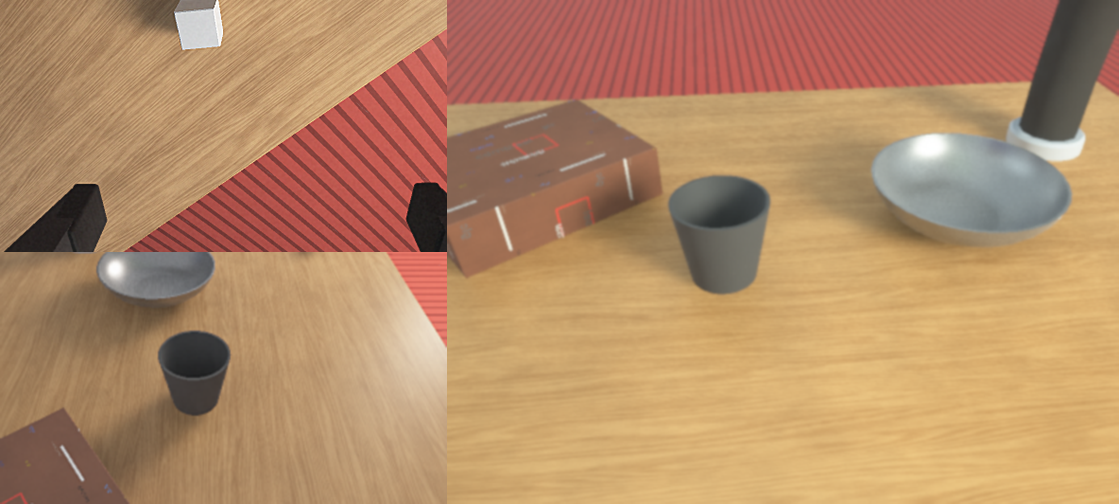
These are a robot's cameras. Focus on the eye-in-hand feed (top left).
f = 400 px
sideways offset the cube vs gripper
Measure in centimetres. Format: JSON Count right as positive.
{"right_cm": -4}
By how much should the gripper move forward to bring its tips level with the cube, in centimetres? Format: JSON
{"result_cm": 19}
